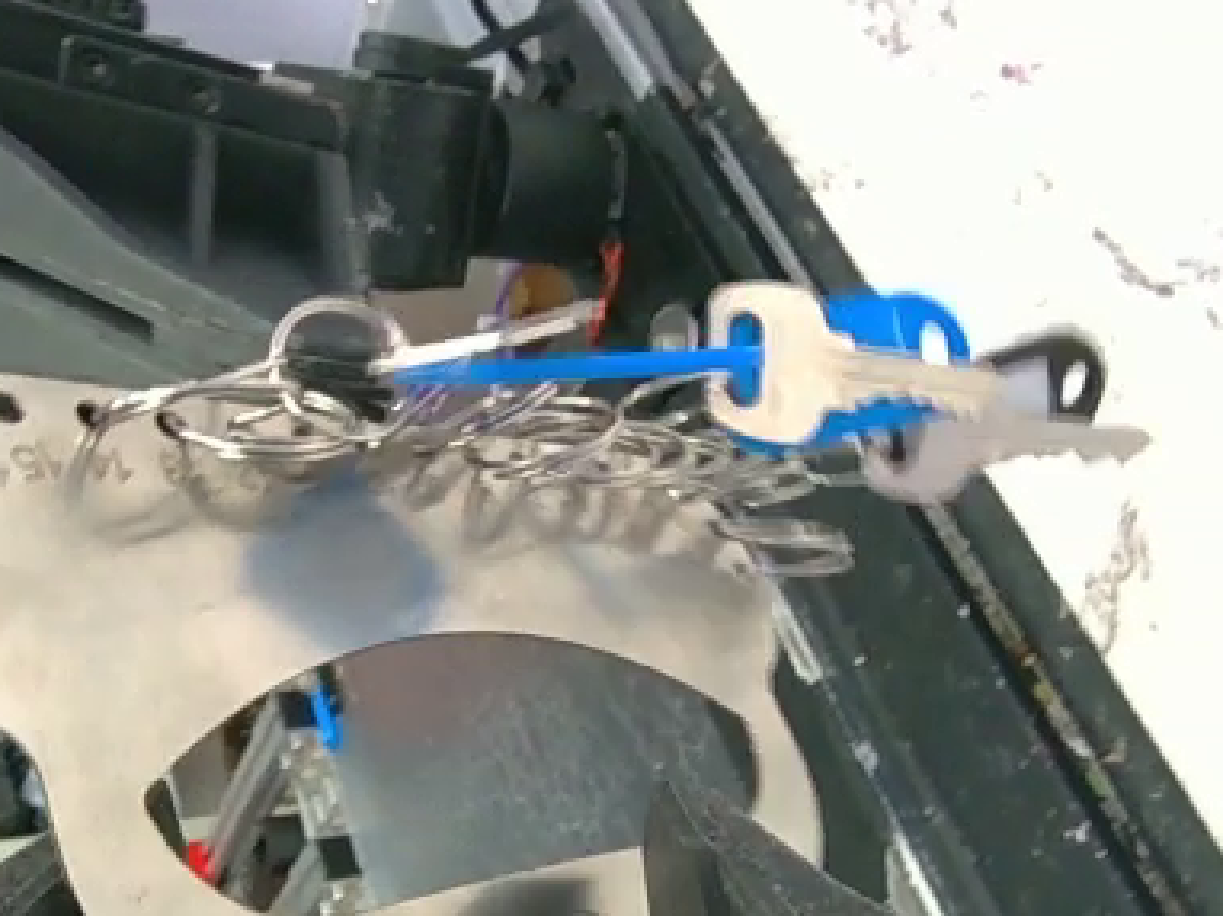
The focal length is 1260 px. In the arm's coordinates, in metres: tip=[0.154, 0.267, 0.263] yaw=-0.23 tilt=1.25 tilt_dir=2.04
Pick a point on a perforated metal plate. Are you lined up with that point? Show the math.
Perforated metal plate: pixel (100, 610)
Where the gripper would land if it went straight down: right of the picture
Offset right in the picture ≈ -0.010 m
Offset up in the picture ≈ 0.024 m
Picture right, in the arm's axes = (cos(yaw), sin(yaw)) = (cos(-0.23), sin(-0.23)) = (0.974, -0.228)
Picture up, in the arm's axes = (-sin(yaw), cos(yaw)) = (0.228, 0.974)
Move = offset right × picture right + offset up × picture up = -0.010 × (0.974, -0.228) + 0.024 × (0.228, 0.974) = (-0.004, 0.026) m
Goal = tip + move = (0.154, 0.267) + (-0.004, 0.026) = (0.150, 0.293) m
Distance to move = √((-0.004)² + 0.026²) = 0.026 m
Lined up (within 0.02 m)? 0.026 ≥ 0.02, so no
